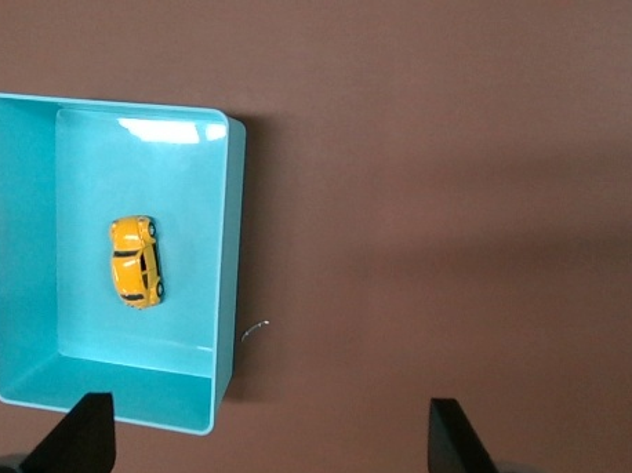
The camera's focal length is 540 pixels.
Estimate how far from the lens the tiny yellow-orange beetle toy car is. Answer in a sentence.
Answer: That's 58.4 centimetres.
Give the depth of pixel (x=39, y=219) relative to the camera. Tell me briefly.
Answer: Roughly 59.7 centimetres from the viewpoint.
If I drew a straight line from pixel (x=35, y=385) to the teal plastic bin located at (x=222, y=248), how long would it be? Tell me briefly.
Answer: Estimated: 28.3 centimetres.
